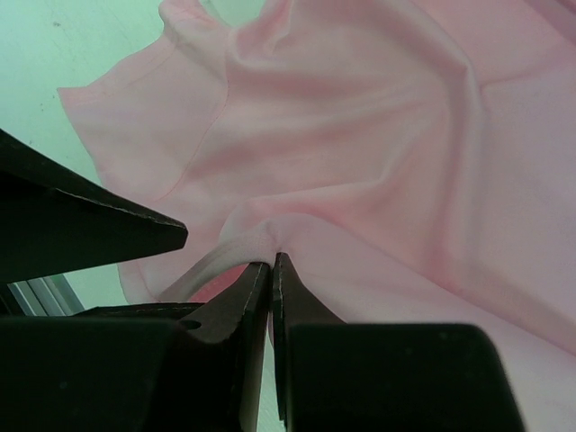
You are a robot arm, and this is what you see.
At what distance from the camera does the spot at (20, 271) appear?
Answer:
I'd say 4.7 inches.
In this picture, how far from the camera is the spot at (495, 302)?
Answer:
Roughly 8.3 inches from the viewpoint.
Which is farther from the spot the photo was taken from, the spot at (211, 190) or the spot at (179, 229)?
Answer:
It's the spot at (211, 190).
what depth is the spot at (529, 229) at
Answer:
Approximately 8.1 inches.
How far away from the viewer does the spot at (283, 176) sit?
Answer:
9.7 inches from the camera.
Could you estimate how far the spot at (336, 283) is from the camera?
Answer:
Close to 8.6 inches.
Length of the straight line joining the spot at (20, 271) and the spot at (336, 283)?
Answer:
Roughly 6.2 inches in a straight line.
